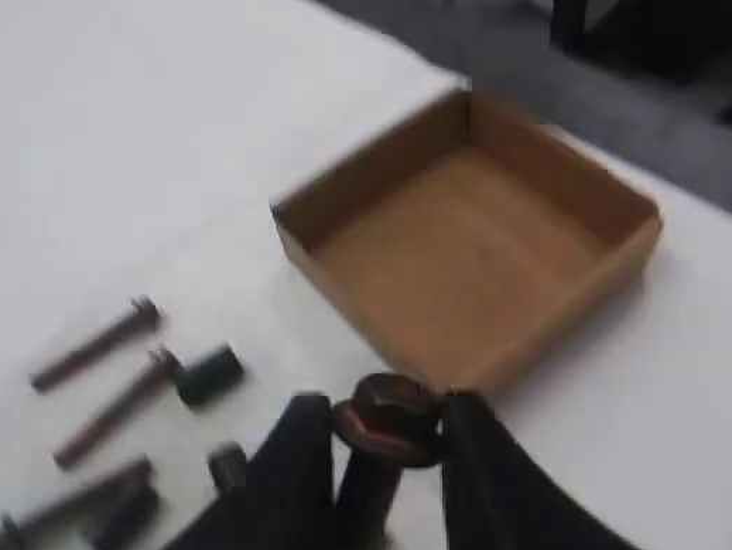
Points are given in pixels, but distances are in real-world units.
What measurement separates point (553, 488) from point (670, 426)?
0.905 feet

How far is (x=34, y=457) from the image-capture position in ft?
1.141

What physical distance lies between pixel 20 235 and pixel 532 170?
1.032 ft

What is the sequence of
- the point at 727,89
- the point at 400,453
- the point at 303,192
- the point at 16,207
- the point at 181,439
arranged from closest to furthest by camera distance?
the point at 400,453
the point at 181,439
the point at 303,192
the point at 16,207
the point at 727,89

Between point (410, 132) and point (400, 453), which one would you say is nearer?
point (400, 453)

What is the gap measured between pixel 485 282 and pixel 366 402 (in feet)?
0.885

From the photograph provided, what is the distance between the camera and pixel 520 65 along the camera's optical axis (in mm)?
480

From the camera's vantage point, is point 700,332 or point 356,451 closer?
point 356,451

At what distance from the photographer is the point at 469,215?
1.339 ft

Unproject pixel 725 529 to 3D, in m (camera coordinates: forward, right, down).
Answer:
(0.301, 0.155, 0.109)

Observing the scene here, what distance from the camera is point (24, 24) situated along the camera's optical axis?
1.821ft

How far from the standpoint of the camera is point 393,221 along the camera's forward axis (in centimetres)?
41.1

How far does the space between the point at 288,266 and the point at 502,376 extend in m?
0.139

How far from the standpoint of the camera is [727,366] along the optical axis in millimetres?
343

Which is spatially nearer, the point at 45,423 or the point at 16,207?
the point at 45,423

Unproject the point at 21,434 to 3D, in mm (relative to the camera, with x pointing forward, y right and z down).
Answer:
(355, -171, 79)

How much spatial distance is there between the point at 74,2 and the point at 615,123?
17.12 inches

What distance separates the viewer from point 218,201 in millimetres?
432

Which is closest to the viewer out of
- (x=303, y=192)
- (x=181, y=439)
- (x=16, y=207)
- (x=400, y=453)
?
(x=400, y=453)

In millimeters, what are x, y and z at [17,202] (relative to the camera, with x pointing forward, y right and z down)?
(446, -220, -46)

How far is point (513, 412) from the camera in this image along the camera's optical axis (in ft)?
1.114

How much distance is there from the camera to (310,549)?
0.309 feet

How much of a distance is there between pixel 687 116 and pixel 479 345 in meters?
0.219
